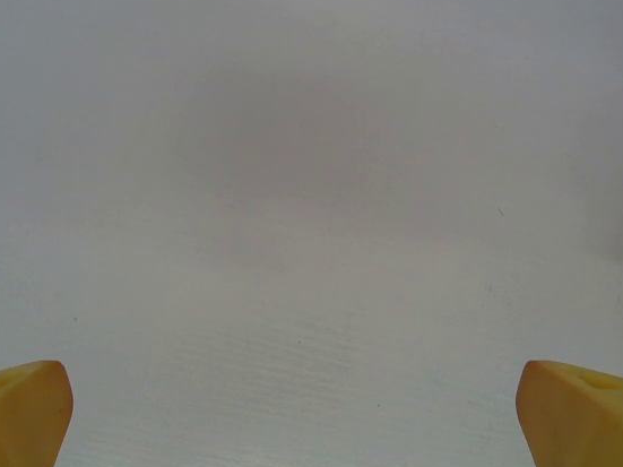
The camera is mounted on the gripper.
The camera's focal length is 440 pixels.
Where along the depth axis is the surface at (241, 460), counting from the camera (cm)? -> 19.5 centimetres
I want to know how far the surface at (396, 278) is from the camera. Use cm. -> 20.8 centimetres
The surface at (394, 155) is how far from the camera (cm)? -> 21.3 centimetres
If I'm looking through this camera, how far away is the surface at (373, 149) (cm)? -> 21.2 centimetres
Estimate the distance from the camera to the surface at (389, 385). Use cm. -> 20.4 centimetres
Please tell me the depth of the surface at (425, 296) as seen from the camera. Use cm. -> 20.9 centimetres
